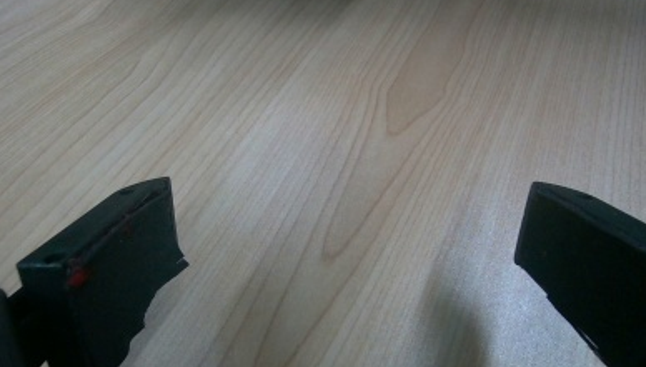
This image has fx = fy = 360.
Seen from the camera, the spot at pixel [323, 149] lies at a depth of 14.5 centimeters.
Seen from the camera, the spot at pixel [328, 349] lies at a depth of 10.6 centimeters.
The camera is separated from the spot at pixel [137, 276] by 7.0 centimeters.
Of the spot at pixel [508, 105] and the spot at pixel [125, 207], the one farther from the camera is the spot at pixel [508, 105].
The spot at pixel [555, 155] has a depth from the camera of 14.1 centimeters.
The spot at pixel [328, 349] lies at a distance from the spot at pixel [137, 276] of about 6.1 centimeters.
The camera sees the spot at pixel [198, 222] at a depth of 12.9 centimeters.
